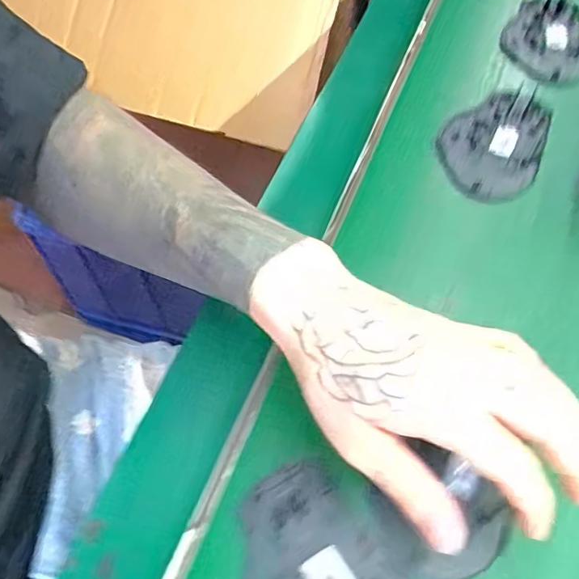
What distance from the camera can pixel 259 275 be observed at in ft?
0.846

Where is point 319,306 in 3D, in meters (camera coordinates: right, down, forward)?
(0.014, 0.008, 0.250)

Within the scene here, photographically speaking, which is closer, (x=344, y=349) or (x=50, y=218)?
(x=344, y=349)

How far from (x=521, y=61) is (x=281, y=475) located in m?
0.406

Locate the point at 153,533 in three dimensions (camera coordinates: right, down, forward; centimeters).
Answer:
(-6.9, 12.3, 26.6)

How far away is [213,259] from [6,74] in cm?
12.9

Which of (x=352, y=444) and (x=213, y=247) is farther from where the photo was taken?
(x=213, y=247)

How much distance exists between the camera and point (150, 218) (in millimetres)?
287

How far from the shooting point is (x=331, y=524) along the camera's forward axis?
0.269 m

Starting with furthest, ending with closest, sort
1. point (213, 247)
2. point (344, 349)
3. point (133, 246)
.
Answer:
point (133, 246), point (213, 247), point (344, 349)

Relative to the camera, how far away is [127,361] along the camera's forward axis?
0.454 meters

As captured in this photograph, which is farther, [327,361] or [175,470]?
[175,470]

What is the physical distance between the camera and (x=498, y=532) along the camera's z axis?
0.272m

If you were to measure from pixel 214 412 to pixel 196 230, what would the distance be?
0.102 metres

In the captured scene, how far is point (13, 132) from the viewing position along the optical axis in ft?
0.900

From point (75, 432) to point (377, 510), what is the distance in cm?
24.5

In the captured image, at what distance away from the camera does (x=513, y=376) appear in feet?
0.802

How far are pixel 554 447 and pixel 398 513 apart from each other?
8.5 centimetres

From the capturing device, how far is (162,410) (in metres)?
0.298

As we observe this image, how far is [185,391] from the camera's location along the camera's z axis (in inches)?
11.88

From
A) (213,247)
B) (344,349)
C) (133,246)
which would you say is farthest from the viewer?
(133,246)

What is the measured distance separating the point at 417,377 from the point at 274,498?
0.105 m

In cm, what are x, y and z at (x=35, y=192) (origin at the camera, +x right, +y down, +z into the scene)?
(-14.5, -5.5, 30.8)
